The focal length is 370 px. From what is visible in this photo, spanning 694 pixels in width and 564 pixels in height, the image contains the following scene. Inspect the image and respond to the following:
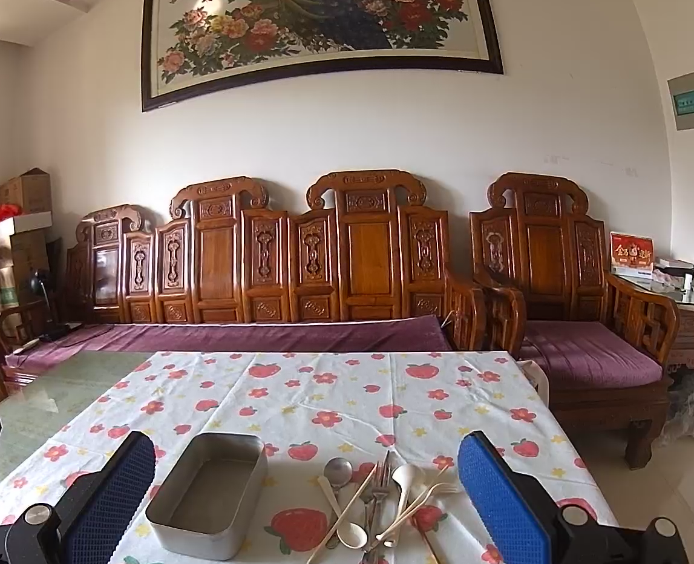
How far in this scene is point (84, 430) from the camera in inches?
23.18

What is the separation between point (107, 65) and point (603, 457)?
3.01 metres

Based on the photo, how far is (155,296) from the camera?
5.621 feet

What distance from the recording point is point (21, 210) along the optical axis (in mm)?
1567

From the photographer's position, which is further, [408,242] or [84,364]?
[408,242]

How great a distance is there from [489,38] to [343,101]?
2.632 feet

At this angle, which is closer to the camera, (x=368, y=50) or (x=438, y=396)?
(x=438, y=396)

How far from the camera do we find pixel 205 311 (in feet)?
5.52

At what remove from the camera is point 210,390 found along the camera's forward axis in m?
0.78

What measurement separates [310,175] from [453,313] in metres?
0.88

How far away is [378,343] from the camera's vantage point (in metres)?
1.31

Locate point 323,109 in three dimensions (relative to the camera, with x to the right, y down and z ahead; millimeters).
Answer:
(-91, -804, 1603)

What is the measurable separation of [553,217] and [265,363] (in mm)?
1407

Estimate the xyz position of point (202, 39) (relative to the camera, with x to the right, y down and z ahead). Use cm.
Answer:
(-69.3, -130.3, 154.5)

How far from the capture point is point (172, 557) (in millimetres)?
330

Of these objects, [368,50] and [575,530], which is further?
[368,50]

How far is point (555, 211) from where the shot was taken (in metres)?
1.51

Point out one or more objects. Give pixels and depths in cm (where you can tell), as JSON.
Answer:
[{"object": "glass-topped table", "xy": [68, 391]}, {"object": "armchair", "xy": [570, 312], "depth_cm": 148.3}, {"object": "empty rectangular metal tin", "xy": [208, 495], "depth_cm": 45.1}, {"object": "metal fork", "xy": [379, 500], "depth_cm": 44.7}, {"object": "metal spoon", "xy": [337, 472], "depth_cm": 50.5}]
